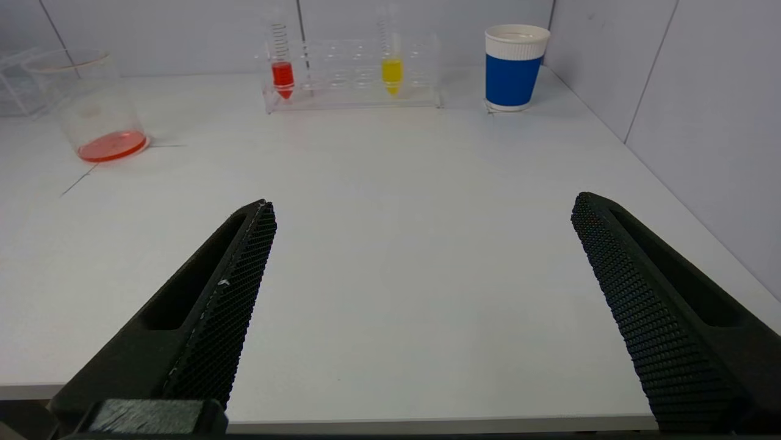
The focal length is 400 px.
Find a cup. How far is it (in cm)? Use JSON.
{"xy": [516, 41], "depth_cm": 45.6}
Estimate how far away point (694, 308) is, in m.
0.085
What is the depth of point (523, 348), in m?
0.243
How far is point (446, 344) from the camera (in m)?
0.247
